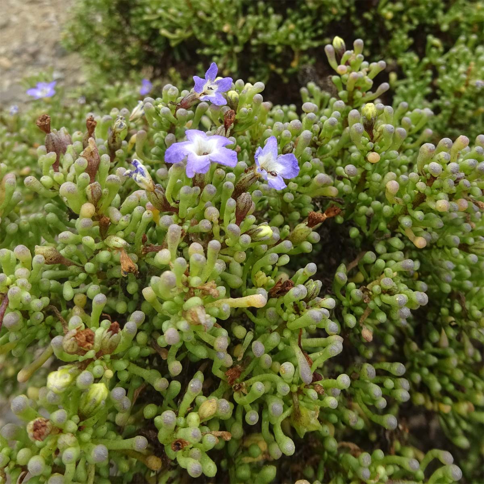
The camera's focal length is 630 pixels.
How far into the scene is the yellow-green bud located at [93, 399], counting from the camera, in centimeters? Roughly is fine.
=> Somewhere near 12 centimeters.
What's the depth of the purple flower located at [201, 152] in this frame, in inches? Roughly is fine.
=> Approximately 5 inches.
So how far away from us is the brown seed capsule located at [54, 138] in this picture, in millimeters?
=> About 156 millimeters.
